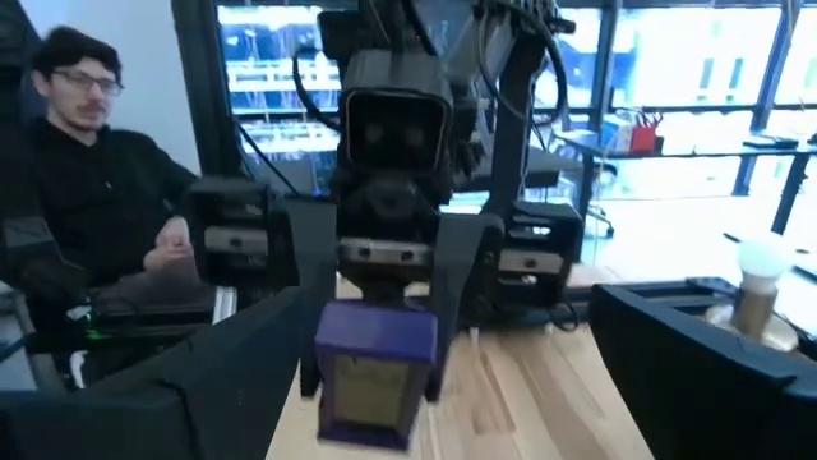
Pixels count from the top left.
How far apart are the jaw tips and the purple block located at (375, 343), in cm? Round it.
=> 3 centimeters.
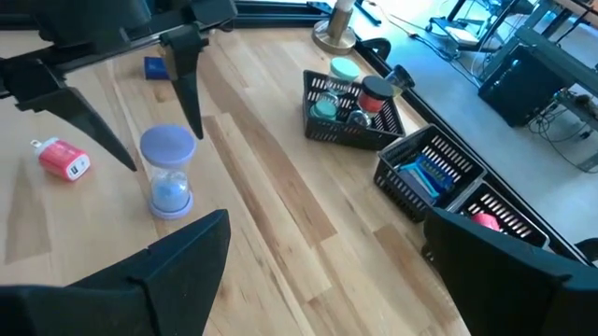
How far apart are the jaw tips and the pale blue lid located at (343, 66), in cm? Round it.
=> 36 centimeters.
